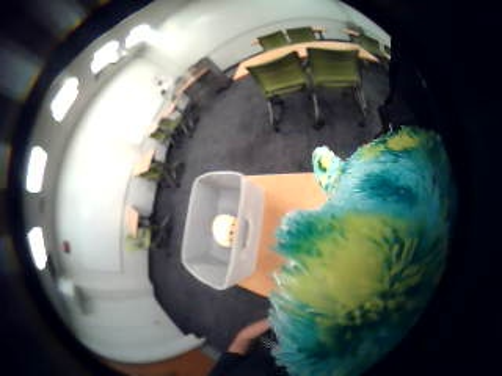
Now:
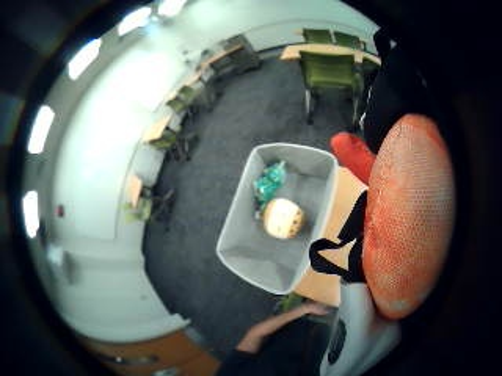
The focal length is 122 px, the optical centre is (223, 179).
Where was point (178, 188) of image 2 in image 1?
[173, 214]
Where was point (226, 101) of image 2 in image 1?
[203, 124]
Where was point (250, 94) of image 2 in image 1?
[223, 115]
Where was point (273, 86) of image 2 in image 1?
[242, 103]
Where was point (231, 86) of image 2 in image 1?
[206, 110]
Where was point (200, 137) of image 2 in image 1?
[185, 163]
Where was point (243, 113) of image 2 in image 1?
[219, 134]
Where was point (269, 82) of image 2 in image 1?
[238, 99]
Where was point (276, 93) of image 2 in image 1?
[246, 108]
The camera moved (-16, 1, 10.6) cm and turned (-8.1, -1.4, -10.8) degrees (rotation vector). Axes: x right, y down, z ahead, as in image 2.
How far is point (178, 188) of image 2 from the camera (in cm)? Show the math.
Same point in image 1: (173, 214)
Lens distortion: small
Corrected for the turn = (173, 214) rotated by (8.1, 1.4, 10.8) degrees = (174, 187)
Shift in x = 174 - 178 = -4 px, too small to triangulate
Depth ≈ 200.1 cm
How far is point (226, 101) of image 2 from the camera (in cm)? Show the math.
Same point in image 1: (203, 124)
Lens distortion: too large to triangulate
Depth ≈ 210.0 cm
